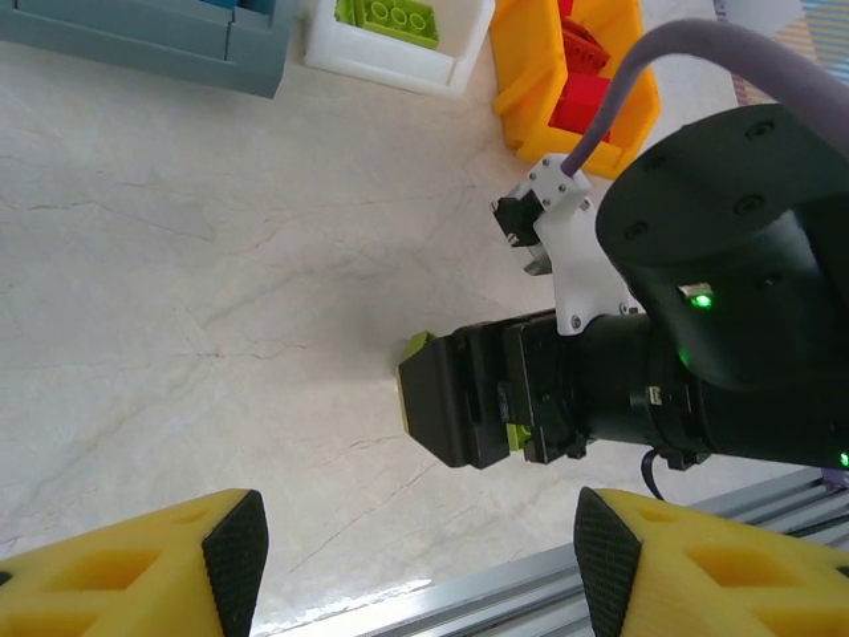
hand right of the orange-yellow bin at 525,33? Reply YES or NO. NO.
If the robot picked up the orange-yellow bin at 525,33, which horizontal direction would it need to carry it to reach the white bin at 340,47? Left.
